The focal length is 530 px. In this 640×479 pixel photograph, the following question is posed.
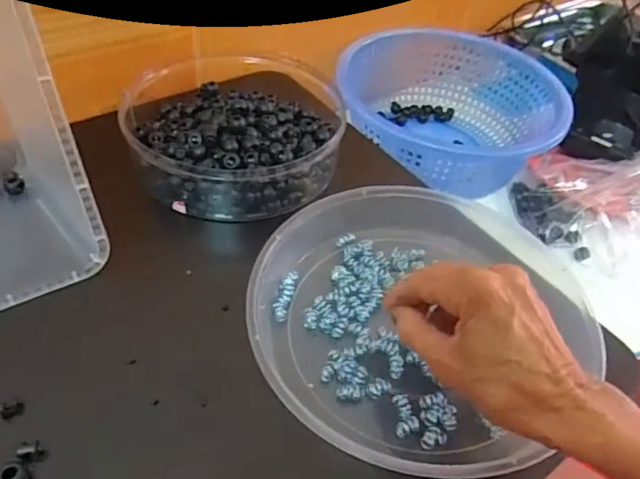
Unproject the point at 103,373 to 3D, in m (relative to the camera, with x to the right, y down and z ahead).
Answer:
(-0.180, 0.112, 0.445)

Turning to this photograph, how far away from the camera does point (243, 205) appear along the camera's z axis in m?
0.448

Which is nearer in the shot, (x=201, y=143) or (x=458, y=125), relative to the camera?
(x=201, y=143)

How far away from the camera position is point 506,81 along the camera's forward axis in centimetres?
73.7

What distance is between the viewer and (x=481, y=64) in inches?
29.91

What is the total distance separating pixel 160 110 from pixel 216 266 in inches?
6.63

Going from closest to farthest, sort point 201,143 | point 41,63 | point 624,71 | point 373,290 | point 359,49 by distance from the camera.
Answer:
point 41,63 < point 373,290 < point 201,143 < point 359,49 < point 624,71

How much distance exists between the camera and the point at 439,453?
0.323 metres

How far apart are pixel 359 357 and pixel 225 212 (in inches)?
6.73

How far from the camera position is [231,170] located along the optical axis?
43.3 centimetres

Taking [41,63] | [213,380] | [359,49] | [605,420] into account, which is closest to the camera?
[605,420]

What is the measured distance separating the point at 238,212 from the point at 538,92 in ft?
1.528

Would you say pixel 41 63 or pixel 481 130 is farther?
pixel 481 130

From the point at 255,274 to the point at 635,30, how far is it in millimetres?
960

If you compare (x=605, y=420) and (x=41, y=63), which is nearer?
(x=605, y=420)

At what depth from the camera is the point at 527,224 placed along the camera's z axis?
0.629 m

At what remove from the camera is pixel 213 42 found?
0.584 meters

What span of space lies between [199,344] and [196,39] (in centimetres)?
31.8

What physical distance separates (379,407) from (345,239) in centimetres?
14.5

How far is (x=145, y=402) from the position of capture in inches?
18.35

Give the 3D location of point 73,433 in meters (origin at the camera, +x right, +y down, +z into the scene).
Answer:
(-0.191, 0.150, 0.413)

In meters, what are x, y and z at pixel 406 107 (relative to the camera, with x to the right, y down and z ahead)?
(0.125, -0.192, 0.775)

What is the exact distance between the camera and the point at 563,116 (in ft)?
2.030
